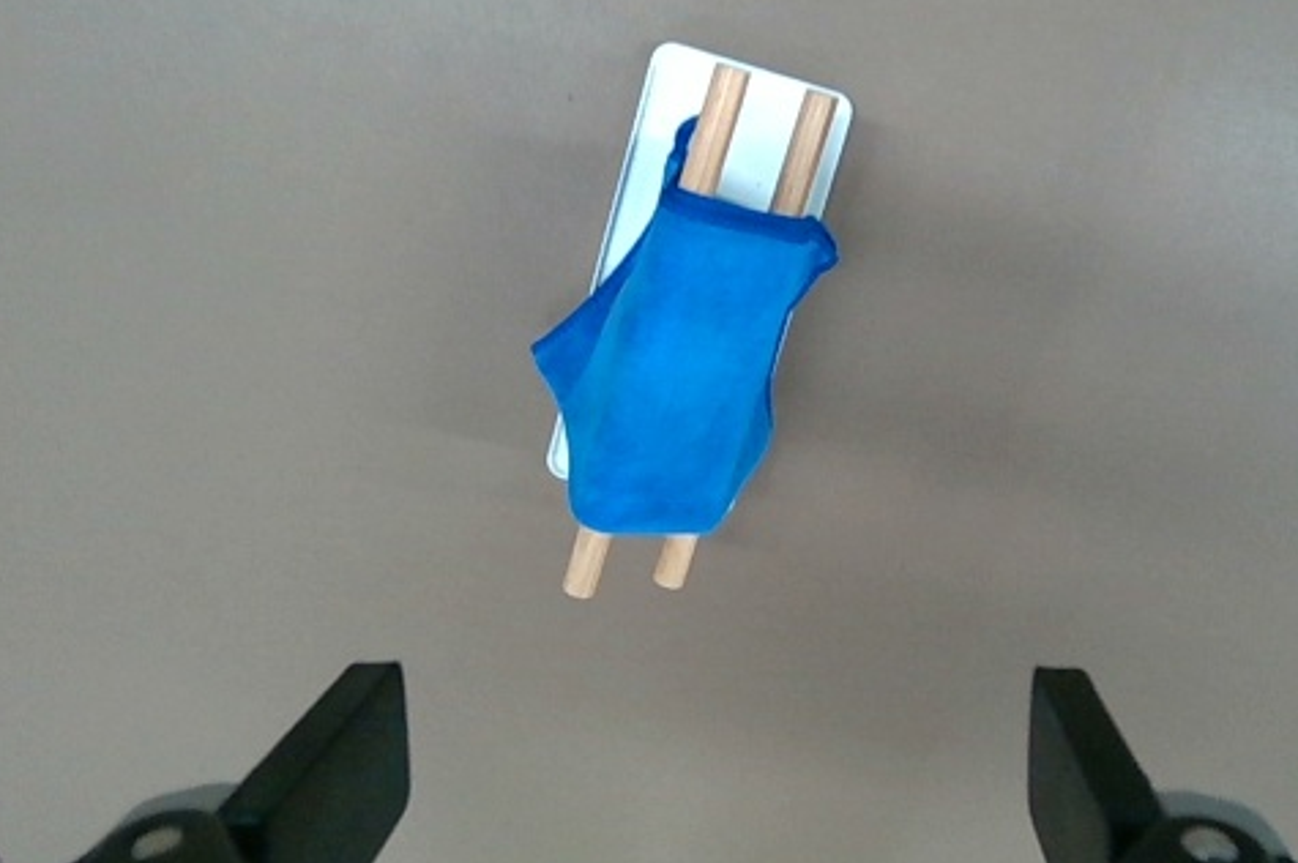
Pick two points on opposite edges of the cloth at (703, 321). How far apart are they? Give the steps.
True span ≈ 15.4 cm
Opposite edges: (574, 512), (775, 216)
Span in pixels = √((775 − 574)² + (512 − 216)²) = 358 px
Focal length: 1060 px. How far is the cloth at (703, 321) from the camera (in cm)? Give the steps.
Distance = focal length × true span / span in pixels = 1060 × 15.4 / 358 = 45.6 cm
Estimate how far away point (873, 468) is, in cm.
60.8
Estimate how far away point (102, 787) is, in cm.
61.5
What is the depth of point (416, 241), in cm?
55.6
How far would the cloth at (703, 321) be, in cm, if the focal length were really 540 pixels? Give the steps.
Distance = focal length × true span / span in pixels = 540 × 15.4 / 358 = 23.2 cm
